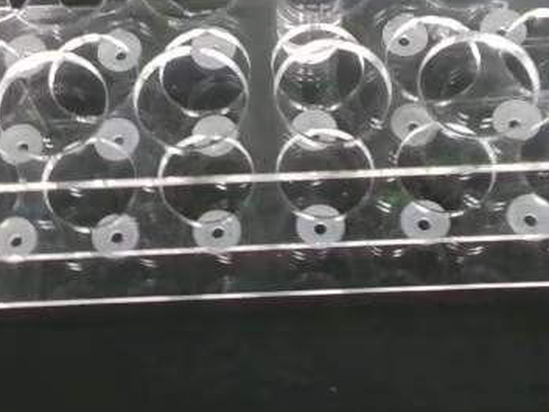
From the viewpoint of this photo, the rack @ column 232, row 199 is 9 inches away.
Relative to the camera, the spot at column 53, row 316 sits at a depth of 9 inches.
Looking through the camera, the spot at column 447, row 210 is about 9 inches away.
